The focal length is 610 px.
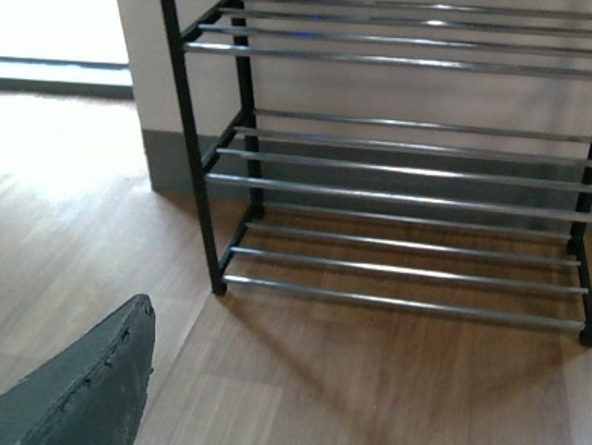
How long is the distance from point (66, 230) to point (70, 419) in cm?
100.1

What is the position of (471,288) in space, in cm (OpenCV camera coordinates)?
(24.4, 9.2, 83.1)

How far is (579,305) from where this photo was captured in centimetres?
79.2

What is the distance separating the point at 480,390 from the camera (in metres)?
0.702

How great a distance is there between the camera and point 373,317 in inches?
31.74

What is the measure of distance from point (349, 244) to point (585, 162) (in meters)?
0.359

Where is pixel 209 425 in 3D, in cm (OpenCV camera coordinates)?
(-9.4, 22.4, 69.8)

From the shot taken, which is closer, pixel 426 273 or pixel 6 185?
pixel 426 273

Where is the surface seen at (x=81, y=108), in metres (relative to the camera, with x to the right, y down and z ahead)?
(-0.478, -0.256, 1.393)

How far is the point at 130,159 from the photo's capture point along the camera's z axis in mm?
1199

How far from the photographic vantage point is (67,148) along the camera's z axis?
4.087ft

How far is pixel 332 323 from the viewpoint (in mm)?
802

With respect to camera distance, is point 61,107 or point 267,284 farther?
point 61,107

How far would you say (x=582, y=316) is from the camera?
0.778 m

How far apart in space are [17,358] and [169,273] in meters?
0.217

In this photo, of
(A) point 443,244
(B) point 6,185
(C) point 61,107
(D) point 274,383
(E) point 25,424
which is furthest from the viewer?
(C) point 61,107

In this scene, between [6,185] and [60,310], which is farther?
[6,185]

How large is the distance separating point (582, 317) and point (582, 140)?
0.246m

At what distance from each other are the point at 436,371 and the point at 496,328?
0.353ft

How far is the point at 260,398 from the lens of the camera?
72.0cm

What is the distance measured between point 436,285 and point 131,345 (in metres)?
0.786

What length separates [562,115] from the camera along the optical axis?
0.840 metres

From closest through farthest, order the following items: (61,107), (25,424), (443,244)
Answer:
(25,424) → (443,244) → (61,107)
